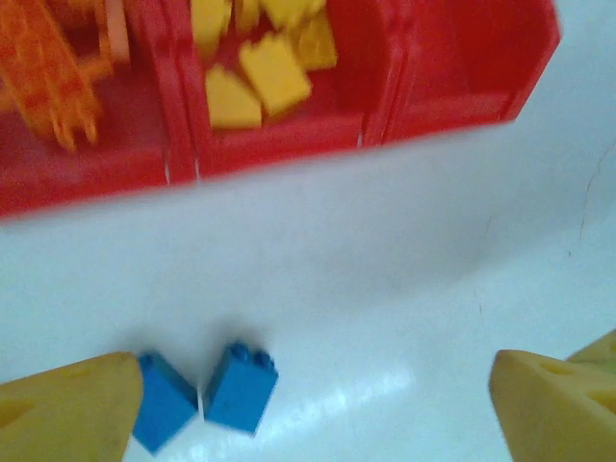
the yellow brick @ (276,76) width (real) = 3.3cm.
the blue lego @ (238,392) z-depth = 21.9cm.
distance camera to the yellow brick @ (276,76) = 23.0cm.
